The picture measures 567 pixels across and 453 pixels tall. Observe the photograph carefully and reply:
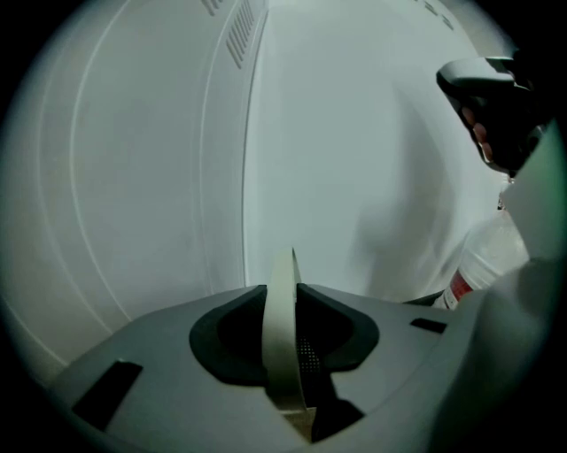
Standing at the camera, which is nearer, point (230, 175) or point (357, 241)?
point (230, 175)

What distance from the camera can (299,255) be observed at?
0.228m

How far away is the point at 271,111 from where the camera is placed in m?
0.155

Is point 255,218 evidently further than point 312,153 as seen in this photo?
Yes

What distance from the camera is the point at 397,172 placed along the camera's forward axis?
177 millimetres

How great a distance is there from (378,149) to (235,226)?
0.258m

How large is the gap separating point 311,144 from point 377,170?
0.114 meters

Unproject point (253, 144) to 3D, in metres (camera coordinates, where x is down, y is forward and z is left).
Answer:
(-0.114, 0.172, 0.042)

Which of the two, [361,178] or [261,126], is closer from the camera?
[261,126]

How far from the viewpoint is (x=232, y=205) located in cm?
18.4

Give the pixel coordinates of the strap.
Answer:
(282,355)

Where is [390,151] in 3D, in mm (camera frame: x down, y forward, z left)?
(-119, 167, -174)

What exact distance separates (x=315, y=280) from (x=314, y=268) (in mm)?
30

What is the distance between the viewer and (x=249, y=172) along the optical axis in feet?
0.607

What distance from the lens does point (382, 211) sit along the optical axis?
20.0 centimetres

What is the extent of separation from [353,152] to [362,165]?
25 mm

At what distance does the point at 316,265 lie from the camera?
9.26 inches

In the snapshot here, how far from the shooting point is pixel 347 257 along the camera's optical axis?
0.751 ft
